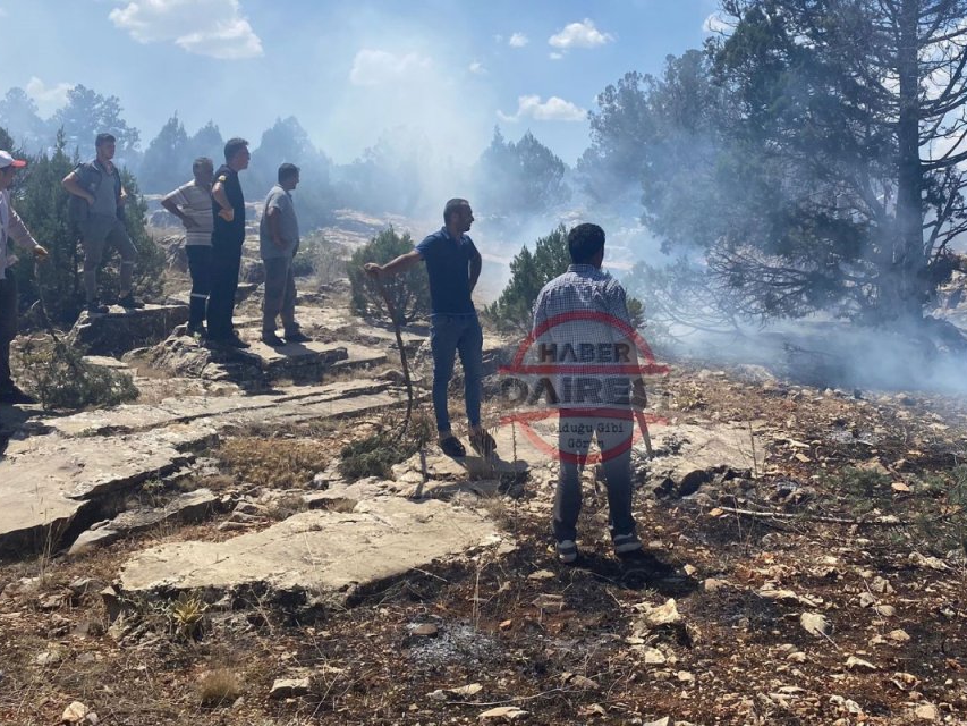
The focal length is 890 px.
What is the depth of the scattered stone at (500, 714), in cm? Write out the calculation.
Edges: (479, 714), (528, 714)
Real size ≈ 14.8 cm
Size in pixels = 528 - 479 = 49 px
Distance from the camera = focal length * real size / size in pixels = 890 * 14.8 / 49 = 268.8 cm
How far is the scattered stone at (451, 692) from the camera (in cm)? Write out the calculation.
Edges: (426, 697), (483, 687)
Real size ≈ 18.2 cm
Size in pixels = sqrt((483 - 426)^2 + (697 - 687)^2) = 58 px
Distance from the camera = focal length * real size / size in pixels = 890 * 18.2 / 58 = 279.3 cm
